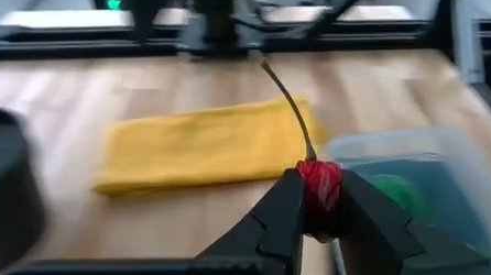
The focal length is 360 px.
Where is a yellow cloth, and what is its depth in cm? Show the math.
Location: (230, 144)
Endpoints: (104, 163), (301, 134)
Apparent span = √((301 - 104)² + (163 - 134)²) = 199 px
True span ≈ 21.2 cm
Distance from the camera = focal length · true span / apparent span = 360 · 21.2 / 199 = 38.4 cm
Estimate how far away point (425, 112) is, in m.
0.469
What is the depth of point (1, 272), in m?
0.291
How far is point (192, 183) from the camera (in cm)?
36.1
